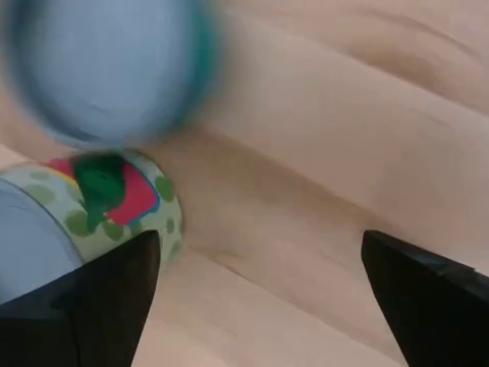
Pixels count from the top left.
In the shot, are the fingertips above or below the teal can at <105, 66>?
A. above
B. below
B
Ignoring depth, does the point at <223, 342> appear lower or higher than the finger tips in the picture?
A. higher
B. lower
B
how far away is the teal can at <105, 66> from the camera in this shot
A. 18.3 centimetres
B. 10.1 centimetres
B
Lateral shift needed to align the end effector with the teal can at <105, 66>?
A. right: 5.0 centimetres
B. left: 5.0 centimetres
B
